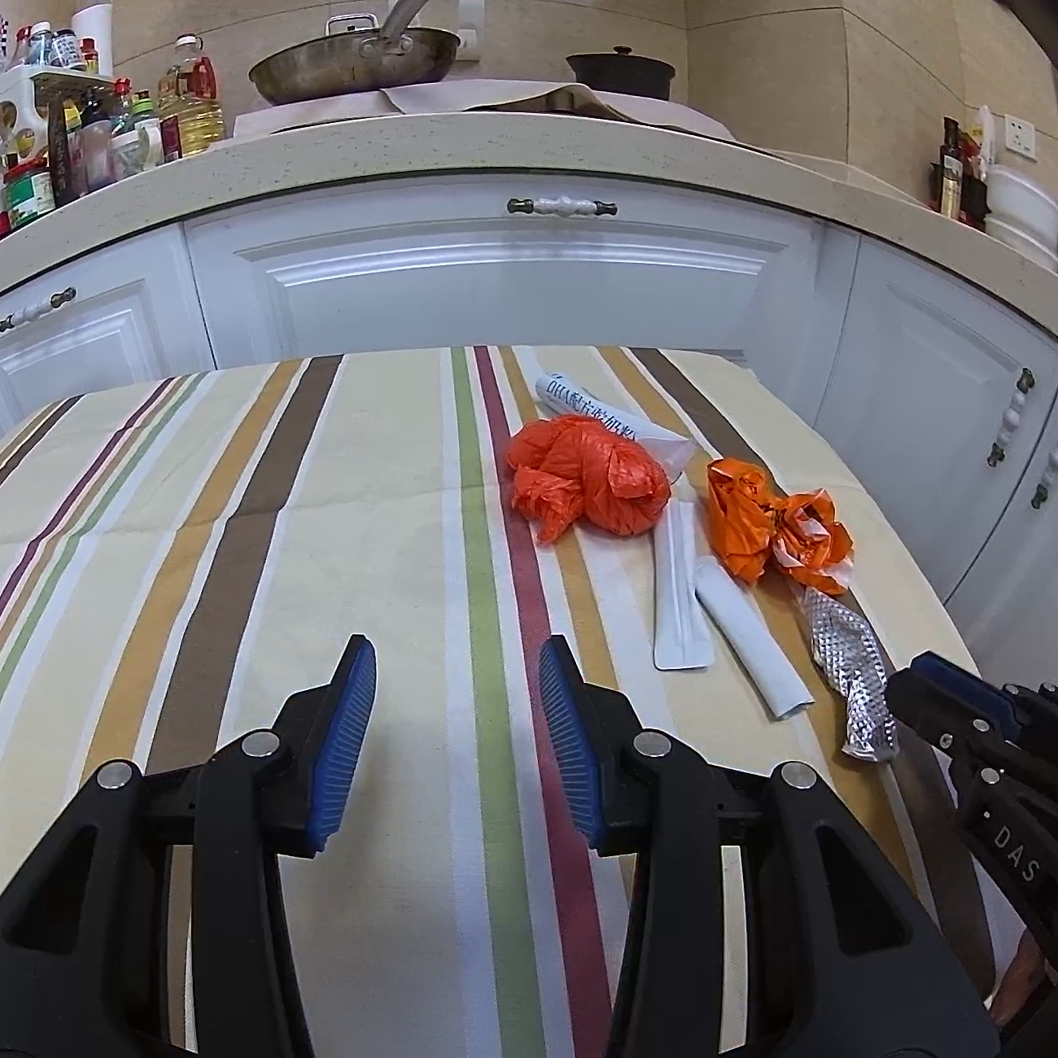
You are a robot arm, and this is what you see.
1. which is deeper the counter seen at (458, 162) or the crumpled orange bag
counter
2. Camera distance of the striped tablecloth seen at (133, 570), in metres? Just the number.
0.227
3. How wide do my fingers need to spread to hold the red-orange bag ball, in metres? Just the number.
0.069
4. How far from the camera would you say the printed white wrapper is, in metres? Just the number.
0.279
5. depth from camera for the silver foil strip
(in metres) Just the number.
0.148
6. how far away is the red-orange bag ball from the camera in this shot
(in metres) Just the number.
0.217
